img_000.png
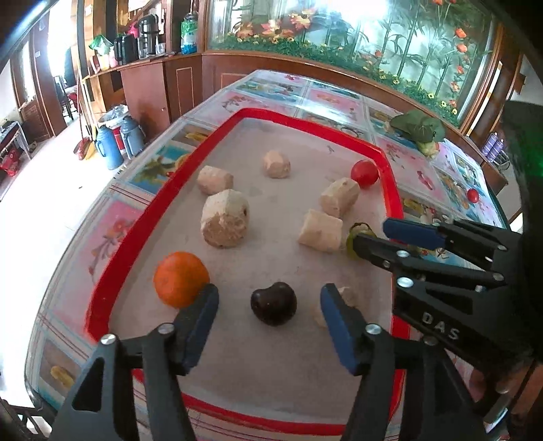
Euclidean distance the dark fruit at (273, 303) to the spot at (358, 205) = 14.4cm
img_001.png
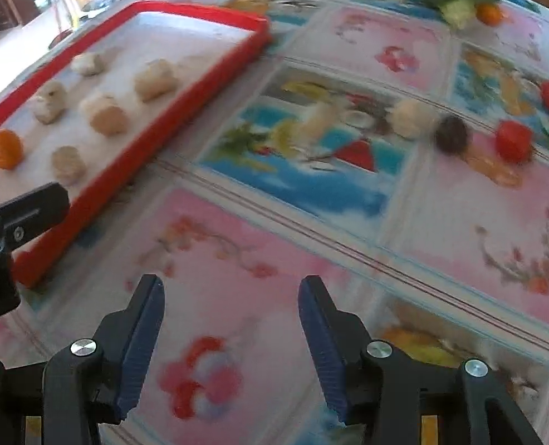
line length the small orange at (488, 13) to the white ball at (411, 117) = 27.0cm
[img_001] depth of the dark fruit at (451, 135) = 20.3cm
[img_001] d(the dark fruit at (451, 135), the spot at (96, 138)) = 26.5cm
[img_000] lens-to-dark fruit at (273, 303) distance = 11.6cm
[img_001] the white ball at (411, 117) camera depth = 20.9cm
